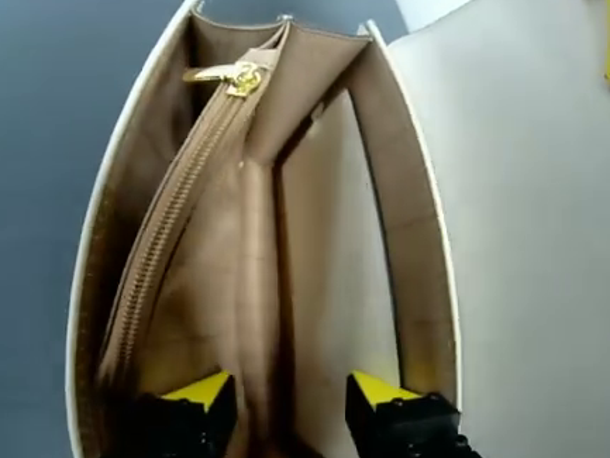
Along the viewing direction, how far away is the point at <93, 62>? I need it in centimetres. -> 15.1 centimetres.
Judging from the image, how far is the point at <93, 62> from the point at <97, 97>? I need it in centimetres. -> 3.6 centimetres.
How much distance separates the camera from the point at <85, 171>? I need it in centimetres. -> 14.1 centimetres.
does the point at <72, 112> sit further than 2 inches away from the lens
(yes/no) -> Yes.
